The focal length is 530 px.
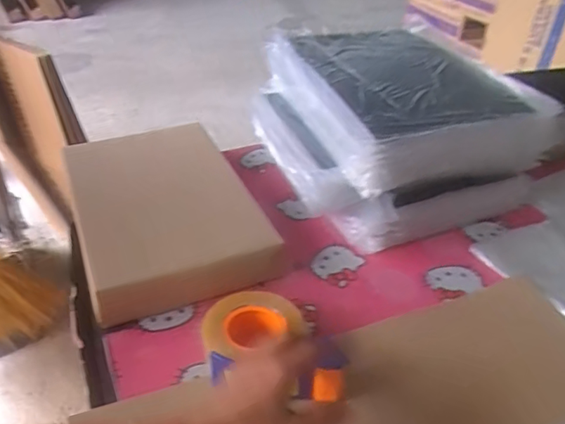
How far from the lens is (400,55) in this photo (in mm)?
969

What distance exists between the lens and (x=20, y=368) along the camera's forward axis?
5.778ft

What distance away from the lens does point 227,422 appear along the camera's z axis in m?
0.409

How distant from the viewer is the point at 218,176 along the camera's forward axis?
42.24 inches

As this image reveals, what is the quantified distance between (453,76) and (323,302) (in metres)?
0.440

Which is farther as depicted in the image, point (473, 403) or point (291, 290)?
point (291, 290)

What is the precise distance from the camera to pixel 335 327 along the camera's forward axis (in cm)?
71.4

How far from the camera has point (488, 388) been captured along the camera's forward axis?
56.9 cm

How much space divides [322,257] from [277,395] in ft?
1.318

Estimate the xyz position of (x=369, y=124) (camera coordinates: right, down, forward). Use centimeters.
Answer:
(12.0, -12.2, 74.4)

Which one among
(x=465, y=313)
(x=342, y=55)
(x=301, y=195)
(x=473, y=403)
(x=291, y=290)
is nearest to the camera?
(x=473, y=403)

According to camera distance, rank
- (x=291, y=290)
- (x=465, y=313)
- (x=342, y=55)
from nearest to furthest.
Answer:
(x=465, y=313), (x=291, y=290), (x=342, y=55)

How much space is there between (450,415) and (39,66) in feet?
4.334

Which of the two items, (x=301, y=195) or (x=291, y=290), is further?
(x=301, y=195)

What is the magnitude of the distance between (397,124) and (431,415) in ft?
1.274

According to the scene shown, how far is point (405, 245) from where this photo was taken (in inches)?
33.01

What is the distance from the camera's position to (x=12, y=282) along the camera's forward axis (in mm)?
1588

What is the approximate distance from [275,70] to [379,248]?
0.387 metres

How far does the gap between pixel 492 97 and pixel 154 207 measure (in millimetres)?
658

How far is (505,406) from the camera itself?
548mm

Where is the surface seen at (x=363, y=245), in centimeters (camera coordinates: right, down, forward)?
(12.5, 5.1, 83.2)

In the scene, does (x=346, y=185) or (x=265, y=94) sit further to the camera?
(x=265, y=94)

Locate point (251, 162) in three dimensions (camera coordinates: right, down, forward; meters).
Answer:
(-0.063, -0.101, 1.069)
